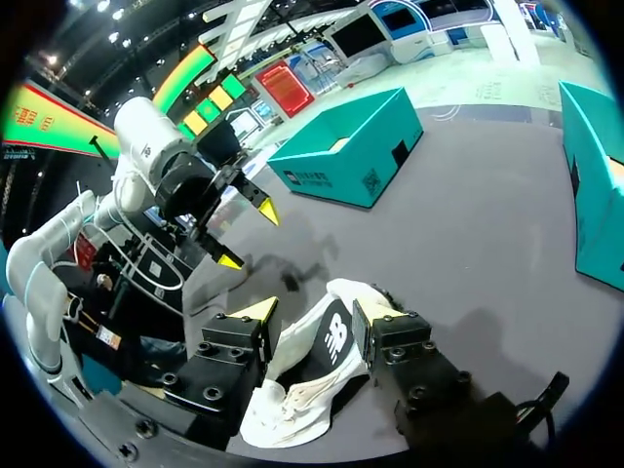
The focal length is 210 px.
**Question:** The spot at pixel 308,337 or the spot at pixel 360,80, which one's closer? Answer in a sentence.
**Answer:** That's the spot at pixel 308,337.

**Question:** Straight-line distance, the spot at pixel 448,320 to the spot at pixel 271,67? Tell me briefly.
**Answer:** Around 802.7 centimeters, point to point.

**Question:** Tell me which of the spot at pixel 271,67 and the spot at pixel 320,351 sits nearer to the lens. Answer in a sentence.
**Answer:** Pretty sure it's the spot at pixel 320,351.

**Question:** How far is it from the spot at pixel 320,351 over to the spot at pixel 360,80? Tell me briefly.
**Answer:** ~699.1 centimeters

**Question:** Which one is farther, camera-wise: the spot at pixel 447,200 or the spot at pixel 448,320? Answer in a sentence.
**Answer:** The spot at pixel 447,200 is the more distant one.

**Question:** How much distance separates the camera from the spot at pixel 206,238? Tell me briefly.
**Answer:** Estimated at 28.4 centimeters.

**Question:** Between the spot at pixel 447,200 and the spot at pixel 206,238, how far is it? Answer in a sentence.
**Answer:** The distance is about 39.7 centimeters.

